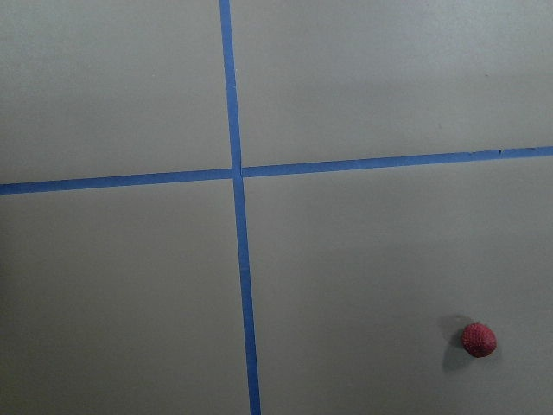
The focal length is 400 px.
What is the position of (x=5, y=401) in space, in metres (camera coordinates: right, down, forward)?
(-0.253, 0.179, 0.371)

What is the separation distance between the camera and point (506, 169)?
0.403 meters

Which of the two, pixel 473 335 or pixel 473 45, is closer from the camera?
pixel 473 335

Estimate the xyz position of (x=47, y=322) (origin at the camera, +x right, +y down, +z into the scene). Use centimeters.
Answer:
(-21.5, 10.5, 37.6)

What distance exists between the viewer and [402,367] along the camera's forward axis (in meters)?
0.390

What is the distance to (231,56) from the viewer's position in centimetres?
39.3

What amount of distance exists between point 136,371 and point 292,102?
0.297m

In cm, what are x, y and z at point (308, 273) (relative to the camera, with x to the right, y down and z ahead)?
(3.1, 6.2, 38.9)

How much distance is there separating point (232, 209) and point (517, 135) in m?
0.295

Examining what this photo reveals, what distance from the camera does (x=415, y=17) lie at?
404 mm

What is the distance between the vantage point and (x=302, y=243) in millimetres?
389

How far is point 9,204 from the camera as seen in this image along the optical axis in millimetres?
377

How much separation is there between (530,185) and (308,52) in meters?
0.261

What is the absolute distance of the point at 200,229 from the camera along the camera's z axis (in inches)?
15.16

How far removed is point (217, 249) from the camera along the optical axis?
1.264 ft

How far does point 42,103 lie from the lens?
0.383 m

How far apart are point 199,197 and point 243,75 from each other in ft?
0.415

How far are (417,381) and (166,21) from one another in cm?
42.8

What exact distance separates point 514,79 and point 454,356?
0.936 ft

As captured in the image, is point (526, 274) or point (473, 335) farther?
point (526, 274)
